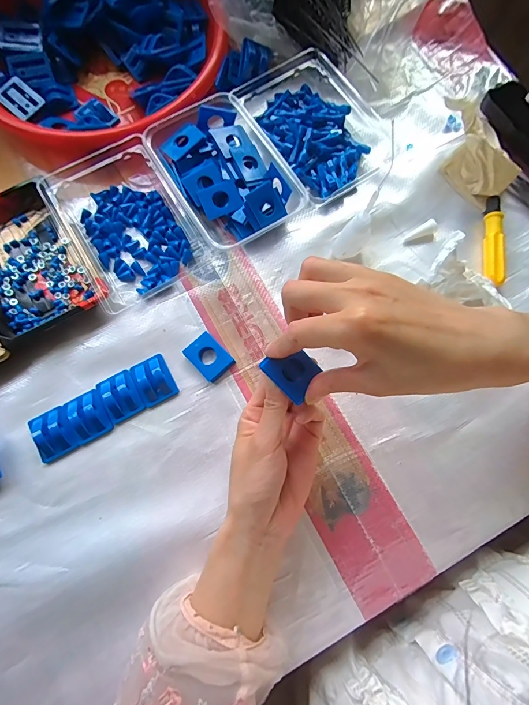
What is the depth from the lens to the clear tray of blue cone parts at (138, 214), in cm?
37.6
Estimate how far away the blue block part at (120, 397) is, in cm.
34.3
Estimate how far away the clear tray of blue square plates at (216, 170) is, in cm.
38.4
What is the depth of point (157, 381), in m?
0.340
